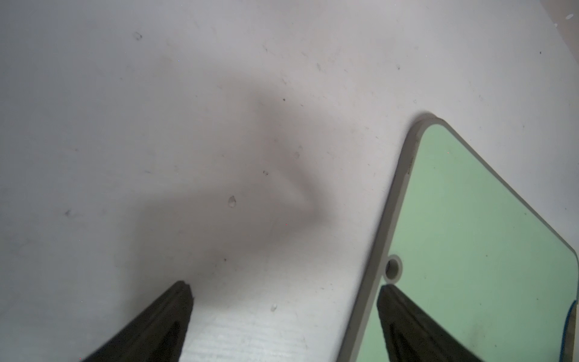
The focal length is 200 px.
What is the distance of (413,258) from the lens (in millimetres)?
143

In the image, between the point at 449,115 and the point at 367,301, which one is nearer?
the point at 367,301

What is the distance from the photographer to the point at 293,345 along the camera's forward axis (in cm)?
11.2

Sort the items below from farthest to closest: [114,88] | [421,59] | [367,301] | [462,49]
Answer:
[462,49] > [421,59] > [367,301] > [114,88]

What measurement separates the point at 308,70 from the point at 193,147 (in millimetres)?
77

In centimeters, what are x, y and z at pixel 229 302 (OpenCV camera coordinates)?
(-2.9, 5.7, 10.0)

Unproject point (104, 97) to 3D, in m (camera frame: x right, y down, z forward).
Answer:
(-0.076, -0.031, 0.084)

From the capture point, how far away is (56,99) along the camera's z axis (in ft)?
0.257

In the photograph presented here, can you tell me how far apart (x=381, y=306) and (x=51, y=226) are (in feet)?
0.460

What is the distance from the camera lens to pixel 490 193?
0.603ft

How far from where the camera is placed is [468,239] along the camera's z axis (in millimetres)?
169

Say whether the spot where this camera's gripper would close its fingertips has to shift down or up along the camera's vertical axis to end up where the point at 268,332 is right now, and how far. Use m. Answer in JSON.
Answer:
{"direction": "down", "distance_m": 0.026}

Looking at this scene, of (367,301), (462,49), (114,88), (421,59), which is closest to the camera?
(114,88)

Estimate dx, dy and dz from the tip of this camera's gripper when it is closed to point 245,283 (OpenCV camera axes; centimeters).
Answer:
(-2.1, 0.0, 0.8)

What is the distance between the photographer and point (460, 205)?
16.6 cm

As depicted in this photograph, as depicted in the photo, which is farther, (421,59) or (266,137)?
(421,59)

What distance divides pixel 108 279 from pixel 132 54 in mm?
90

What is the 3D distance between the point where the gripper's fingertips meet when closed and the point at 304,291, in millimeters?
25

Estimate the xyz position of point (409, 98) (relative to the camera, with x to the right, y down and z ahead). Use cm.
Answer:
(9.2, -5.6, 15.2)

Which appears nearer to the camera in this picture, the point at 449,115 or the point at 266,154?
the point at 266,154

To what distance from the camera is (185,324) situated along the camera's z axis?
91mm

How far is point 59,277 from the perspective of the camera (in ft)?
0.253

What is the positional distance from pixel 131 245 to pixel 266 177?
6.5 cm

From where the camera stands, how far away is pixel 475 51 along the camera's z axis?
0.619ft

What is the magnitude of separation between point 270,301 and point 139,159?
0.297ft

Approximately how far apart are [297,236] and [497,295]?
0.691 feet

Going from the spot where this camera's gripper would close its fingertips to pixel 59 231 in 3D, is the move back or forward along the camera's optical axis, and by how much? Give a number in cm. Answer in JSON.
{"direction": "back", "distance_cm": 1.8}
